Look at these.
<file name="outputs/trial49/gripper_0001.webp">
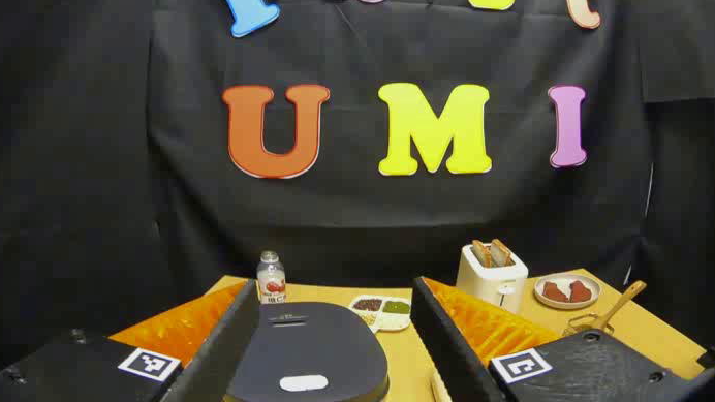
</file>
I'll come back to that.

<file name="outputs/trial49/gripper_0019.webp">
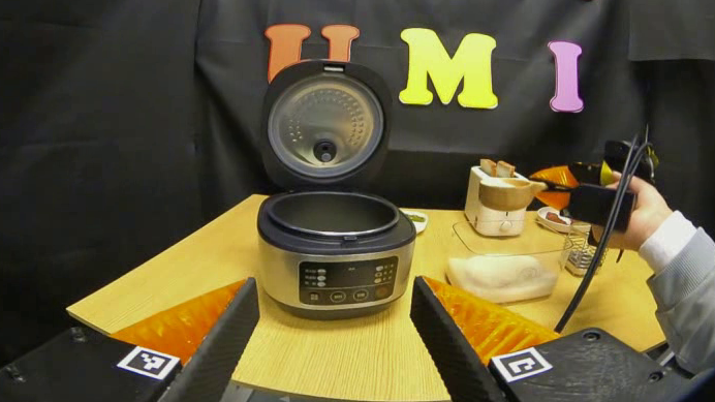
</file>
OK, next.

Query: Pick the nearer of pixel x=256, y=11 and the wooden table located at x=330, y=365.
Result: The wooden table located at x=330, y=365.
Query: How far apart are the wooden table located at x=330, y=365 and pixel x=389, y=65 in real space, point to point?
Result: Around 0.912 m.
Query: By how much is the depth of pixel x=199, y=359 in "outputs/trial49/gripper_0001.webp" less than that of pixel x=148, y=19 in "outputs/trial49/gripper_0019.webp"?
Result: 0.593 m.
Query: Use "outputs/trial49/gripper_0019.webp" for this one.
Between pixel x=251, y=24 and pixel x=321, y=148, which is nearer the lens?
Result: Pixel x=321, y=148.
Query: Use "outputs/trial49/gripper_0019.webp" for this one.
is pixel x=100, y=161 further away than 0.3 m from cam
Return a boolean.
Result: True
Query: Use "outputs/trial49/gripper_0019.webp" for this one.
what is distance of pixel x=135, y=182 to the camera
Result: Around 0.810 m.
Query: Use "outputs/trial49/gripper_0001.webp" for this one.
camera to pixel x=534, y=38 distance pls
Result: Around 0.787 m.
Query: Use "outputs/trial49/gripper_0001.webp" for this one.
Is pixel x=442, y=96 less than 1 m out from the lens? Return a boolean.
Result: True
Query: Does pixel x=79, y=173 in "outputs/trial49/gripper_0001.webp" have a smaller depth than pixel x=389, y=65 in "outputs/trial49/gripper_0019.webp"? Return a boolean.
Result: True
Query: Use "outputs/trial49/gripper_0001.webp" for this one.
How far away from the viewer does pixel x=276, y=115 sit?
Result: Around 0.837 m.
